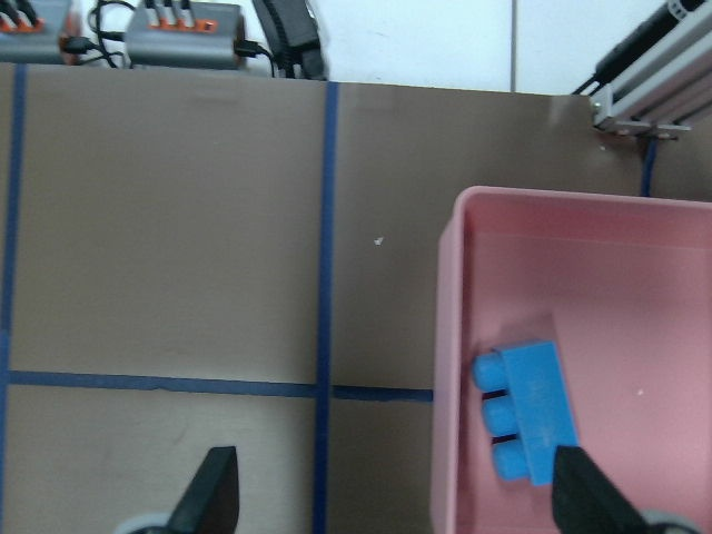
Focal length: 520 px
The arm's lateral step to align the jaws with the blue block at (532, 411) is 10.6 centimeters right.
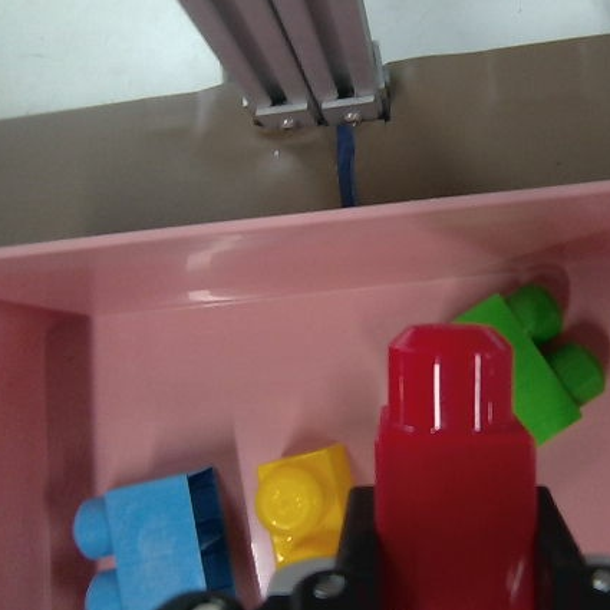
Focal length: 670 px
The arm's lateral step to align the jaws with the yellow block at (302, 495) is 5.0 centimeters left.
